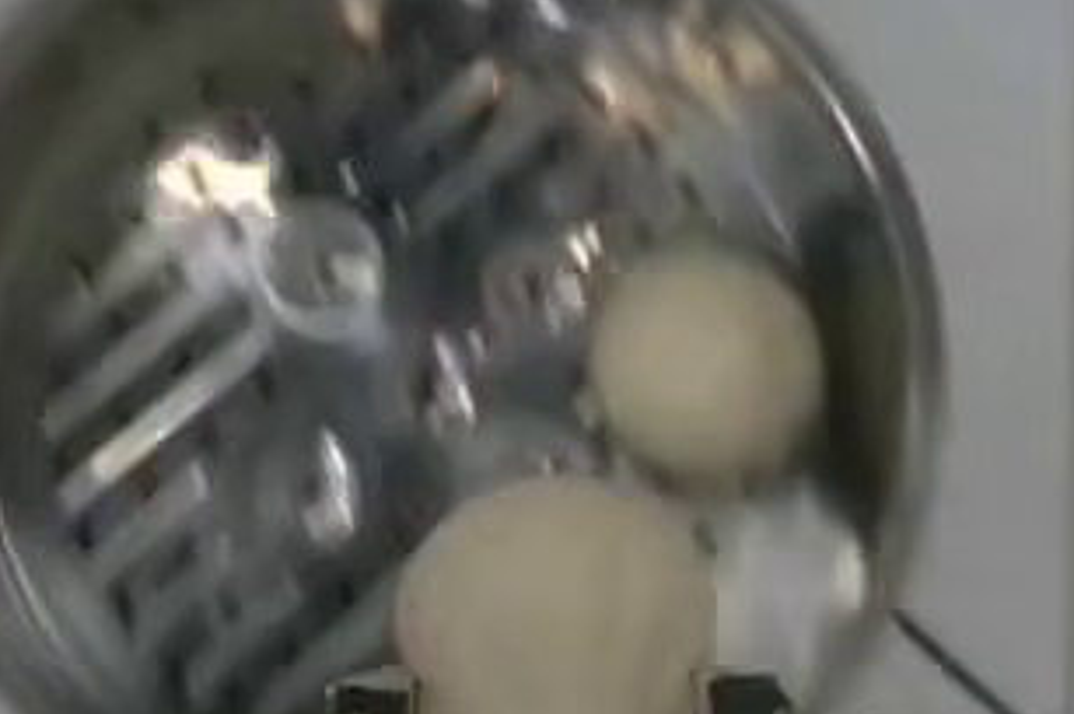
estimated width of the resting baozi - 0.076 meters
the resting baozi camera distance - 0.350 meters
